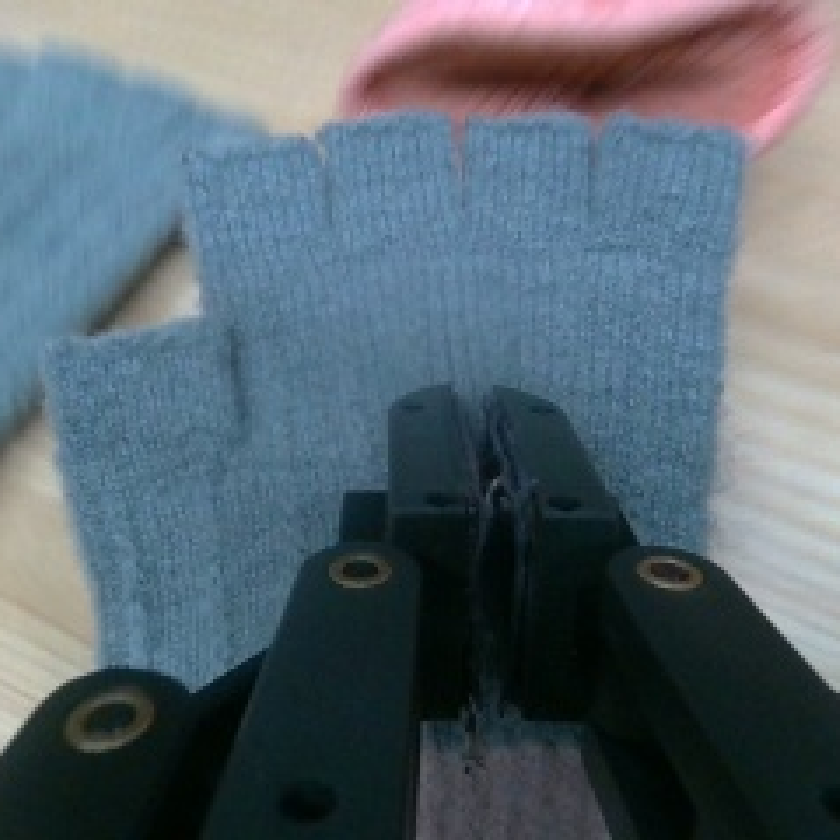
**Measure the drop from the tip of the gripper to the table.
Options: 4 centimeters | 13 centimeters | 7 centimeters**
4 centimeters

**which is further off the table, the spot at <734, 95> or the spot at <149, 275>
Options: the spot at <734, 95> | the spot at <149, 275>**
the spot at <734, 95>

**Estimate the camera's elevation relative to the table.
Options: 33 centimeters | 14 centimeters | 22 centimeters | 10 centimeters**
14 centimeters

